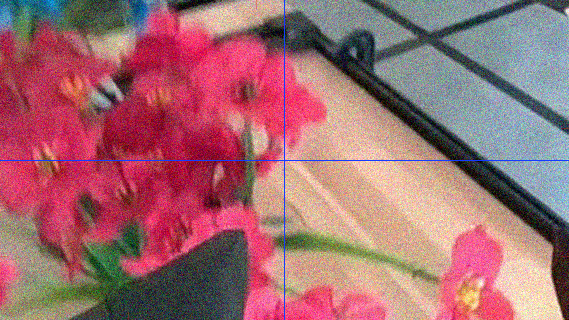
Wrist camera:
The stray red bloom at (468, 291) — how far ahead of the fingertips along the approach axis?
3.1 cm
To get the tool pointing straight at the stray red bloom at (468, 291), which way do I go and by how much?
2.0 cm right / 2.9 cm down
